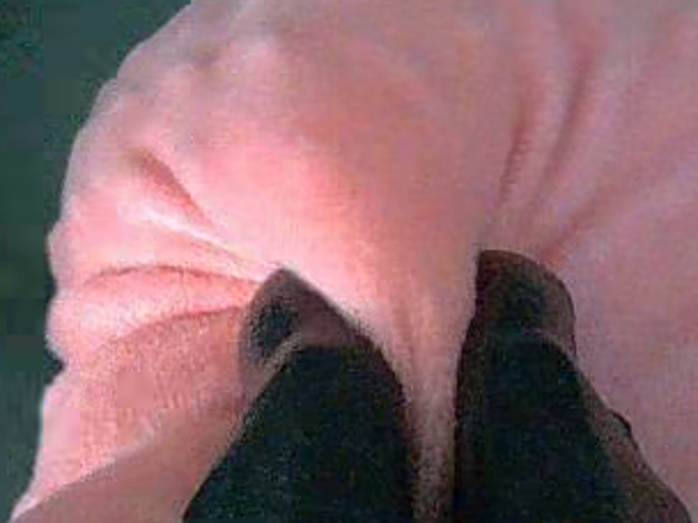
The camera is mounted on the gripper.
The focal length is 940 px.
[INFO] the spot at (x=292, y=480) depth (from camera): 63 mm
[INFO] the spot at (x=212, y=262) camera depth: 103 mm
[INFO] the spot at (x=453, y=198) or the spot at (x=419, y=388) farther away: the spot at (x=453, y=198)
[INFO] the spot at (x=430, y=74) distance to camera: 109 mm
